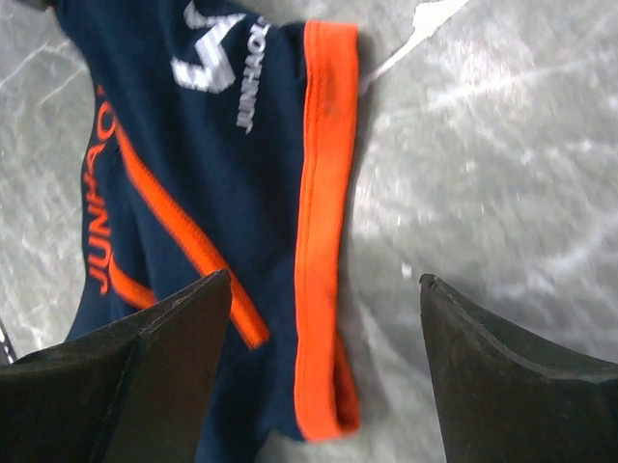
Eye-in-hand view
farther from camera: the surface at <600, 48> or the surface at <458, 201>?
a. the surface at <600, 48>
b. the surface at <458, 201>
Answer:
b
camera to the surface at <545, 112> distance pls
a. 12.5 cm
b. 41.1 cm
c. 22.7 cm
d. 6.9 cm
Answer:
a
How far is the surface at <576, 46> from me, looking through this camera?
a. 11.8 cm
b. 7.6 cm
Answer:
a
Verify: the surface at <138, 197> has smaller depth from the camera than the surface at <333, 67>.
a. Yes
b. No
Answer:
b
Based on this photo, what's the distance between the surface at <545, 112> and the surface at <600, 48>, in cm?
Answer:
2.2 cm
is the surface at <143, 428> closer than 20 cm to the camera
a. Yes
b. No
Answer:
a
